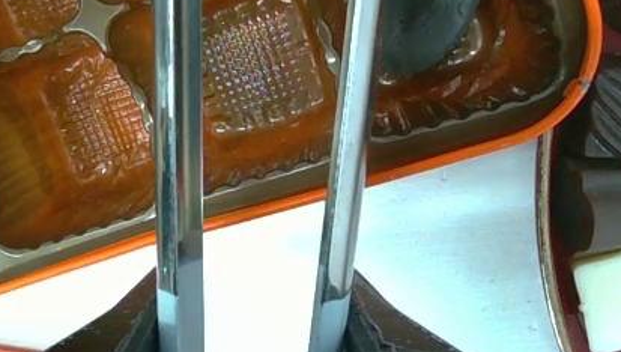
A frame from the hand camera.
Estimate the distance between the camera and pixel (x=439, y=236).
[a] 0.29m
[b] 0.19m
[b] 0.19m
Give me the range from the camera to pixel (x=393, y=97).
[a] 0.16m
[b] 0.07m
[a] 0.16m
Where along the depth axis is pixel (x=570, y=328), counting from the camera?
[a] 0.18m
[b] 0.09m
[c] 0.02m
[d] 0.04m
[a] 0.18m
Pixel (x=439, y=236) is how far from pixel (x=9, y=343)?
[a] 0.14m
[b] 0.04m
[c] 0.26m
[d] 0.08m
[a] 0.14m
distance from pixel (x=570, y=328) to pixel (x=393, y=97)?
[a] 0.17m
[b] 0.08m
[b] 0.08m
I want to know how far pixel (x=588, y=333) is from the camera.
[a] 0.40m
[b] 0.27m
[c] 0.18m
[d] 0.12m
[c] 0.18m
Which is at less depth: pixel (x=9, y=343) or pixel (x=393, y=81)?
[a] pixel (x=393, y=81)
[b] pixel (x=9, y=343)
[a] pixel (x=393, y=81)
How far off is pixel (x=393, y=81) from pixel (x=588, y=333)?
[a] 0.15m
[b] 0.08m
[b] 0.08m
